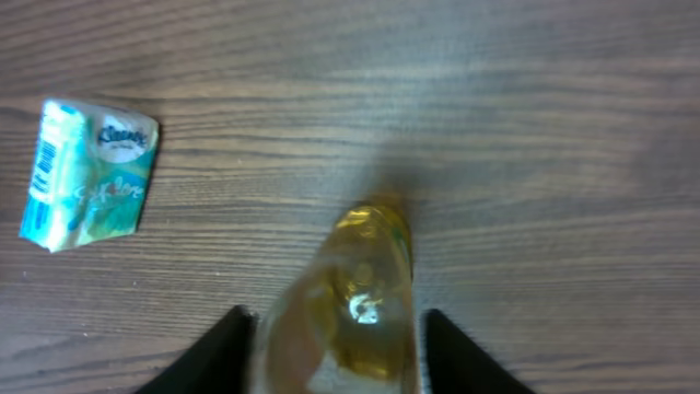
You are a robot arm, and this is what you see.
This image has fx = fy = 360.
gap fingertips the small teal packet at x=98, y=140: 16.0 centimetres.
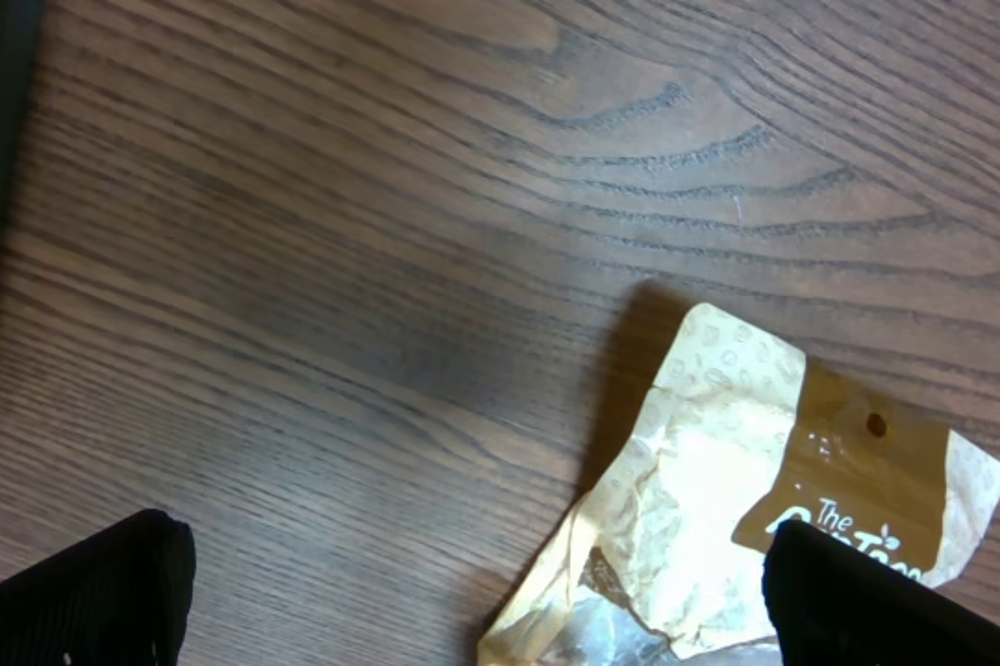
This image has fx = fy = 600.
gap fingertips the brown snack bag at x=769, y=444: 11.6 centimetres.
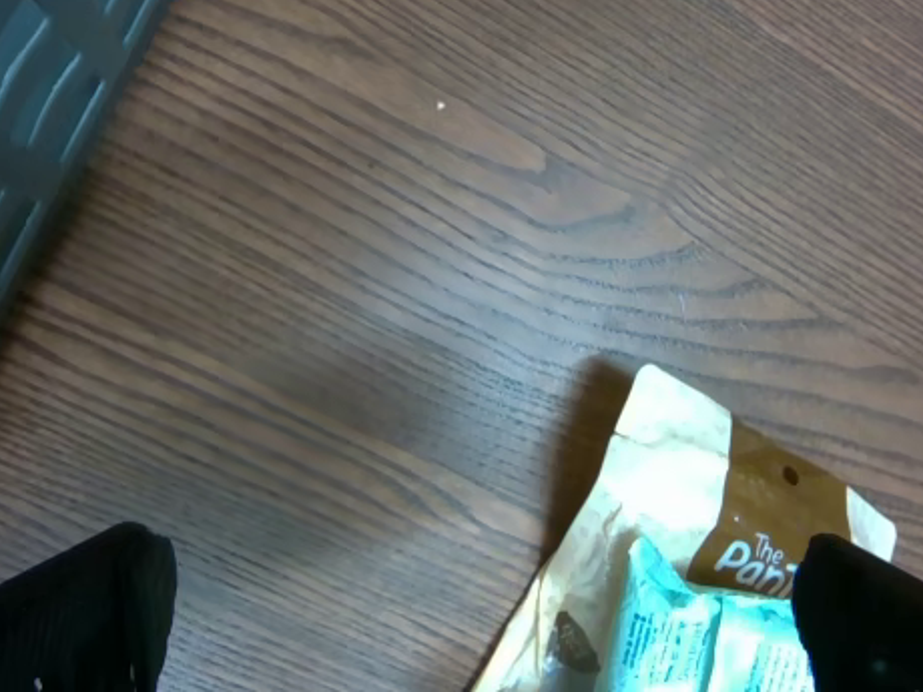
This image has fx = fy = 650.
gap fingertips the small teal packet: 15.7 centimetres.
